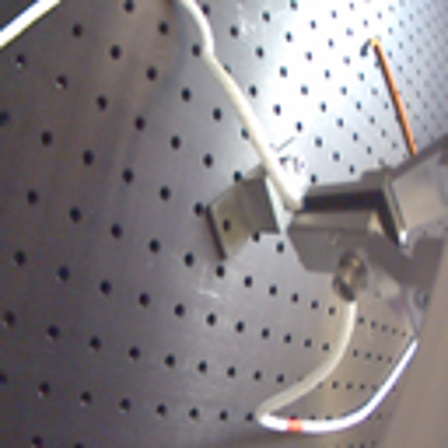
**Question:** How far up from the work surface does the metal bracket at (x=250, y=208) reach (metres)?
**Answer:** 0.029 meters.

